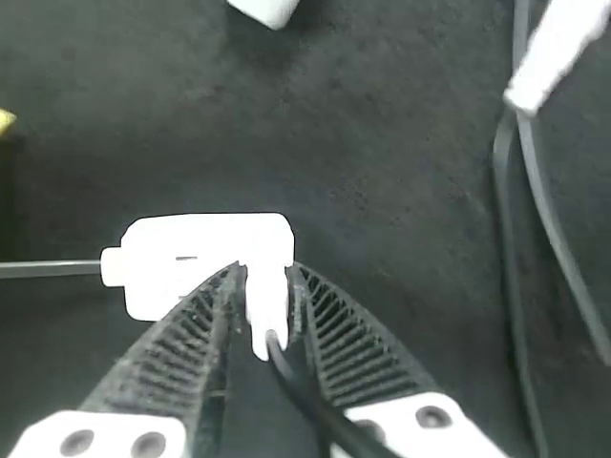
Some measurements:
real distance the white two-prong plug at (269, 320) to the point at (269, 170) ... 2.0 inches
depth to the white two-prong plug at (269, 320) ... 4.7 inches
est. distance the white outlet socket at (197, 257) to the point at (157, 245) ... 0.5 inches
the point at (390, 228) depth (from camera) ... 5.7 inches
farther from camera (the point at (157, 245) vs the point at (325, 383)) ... the point at (157, 245)
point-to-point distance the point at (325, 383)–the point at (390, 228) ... 2.7 inches
